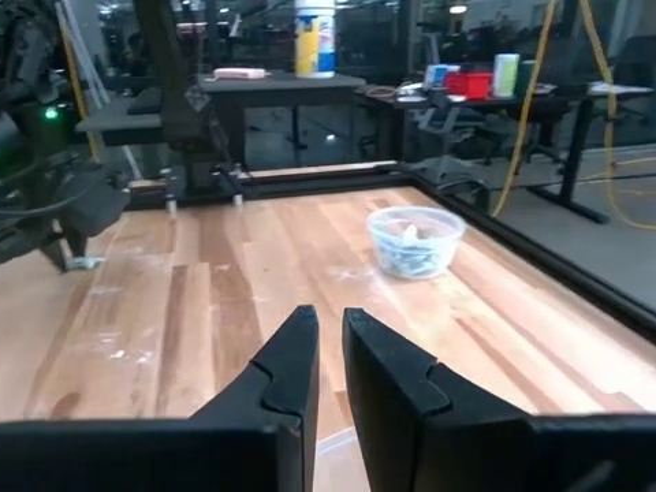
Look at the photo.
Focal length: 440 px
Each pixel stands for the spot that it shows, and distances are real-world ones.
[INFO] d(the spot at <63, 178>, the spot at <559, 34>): 3793 millimetres.
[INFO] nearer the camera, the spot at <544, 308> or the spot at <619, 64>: The spot at <544, 308>.
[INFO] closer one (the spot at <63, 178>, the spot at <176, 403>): The spot at <176, 403>.
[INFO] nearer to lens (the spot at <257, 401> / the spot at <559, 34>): The spot at <257, 401>.
